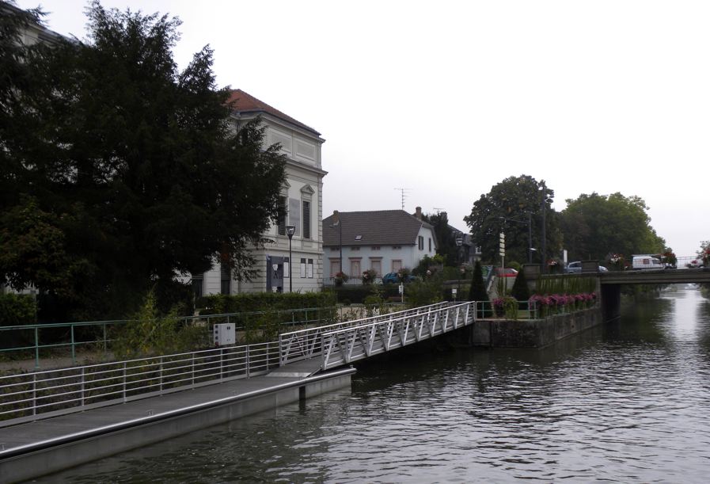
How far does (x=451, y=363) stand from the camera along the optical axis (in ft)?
103

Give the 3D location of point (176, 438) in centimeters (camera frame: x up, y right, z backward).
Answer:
(-403, -366, -1532)

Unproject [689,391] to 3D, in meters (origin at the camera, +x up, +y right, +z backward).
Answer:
(-4.48, 9.99, -22.33)

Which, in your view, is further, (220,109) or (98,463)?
(220,109)

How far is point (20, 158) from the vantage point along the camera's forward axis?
23.5 meters

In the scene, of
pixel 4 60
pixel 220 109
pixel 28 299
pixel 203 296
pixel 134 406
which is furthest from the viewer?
pixel 203 296

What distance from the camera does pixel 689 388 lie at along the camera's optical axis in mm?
22984

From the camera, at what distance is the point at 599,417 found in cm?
1828

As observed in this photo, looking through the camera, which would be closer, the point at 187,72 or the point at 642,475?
the point at 642,475

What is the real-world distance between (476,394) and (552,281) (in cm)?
2500

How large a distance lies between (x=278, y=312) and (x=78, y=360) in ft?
23.7

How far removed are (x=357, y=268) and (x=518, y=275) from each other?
123ft

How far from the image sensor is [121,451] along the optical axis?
14000mm

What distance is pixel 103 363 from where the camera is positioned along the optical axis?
1603 centimetres

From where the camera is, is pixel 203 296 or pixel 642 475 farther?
pixel 203 296

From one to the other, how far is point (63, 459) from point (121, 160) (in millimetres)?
14691

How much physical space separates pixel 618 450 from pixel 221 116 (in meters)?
18.5

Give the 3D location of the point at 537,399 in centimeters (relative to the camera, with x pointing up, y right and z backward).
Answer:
(-447, 519, -2120)

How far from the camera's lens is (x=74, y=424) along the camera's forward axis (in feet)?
46.0

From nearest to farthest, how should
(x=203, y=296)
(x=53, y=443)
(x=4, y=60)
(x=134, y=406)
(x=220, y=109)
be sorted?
(x=53, y=443)
(x=134, y=406)
(x=4, y=60)
(x=220, y=109)
(x=203, y=296)

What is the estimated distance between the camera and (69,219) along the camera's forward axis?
2252cm

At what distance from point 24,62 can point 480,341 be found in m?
24.3

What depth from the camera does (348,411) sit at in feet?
63.1
